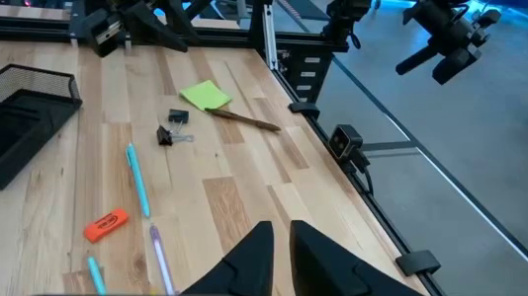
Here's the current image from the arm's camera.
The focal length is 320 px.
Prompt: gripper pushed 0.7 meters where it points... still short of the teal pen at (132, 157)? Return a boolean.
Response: false

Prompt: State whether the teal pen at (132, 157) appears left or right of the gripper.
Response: left

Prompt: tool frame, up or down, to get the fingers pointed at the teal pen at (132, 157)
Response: down

